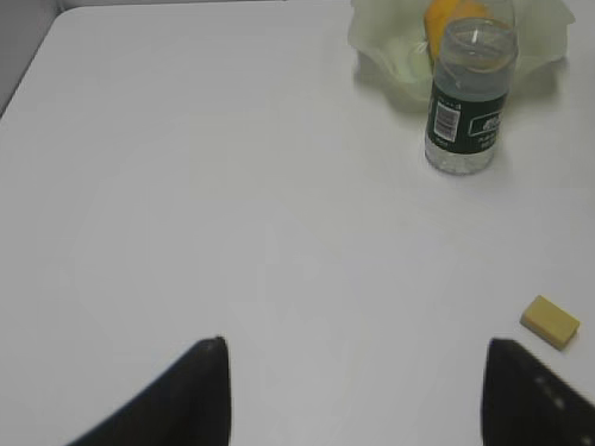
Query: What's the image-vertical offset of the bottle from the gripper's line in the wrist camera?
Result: Up 32 mm
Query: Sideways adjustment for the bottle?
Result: Right 89 mm
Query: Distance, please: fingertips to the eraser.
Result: About 293 mm
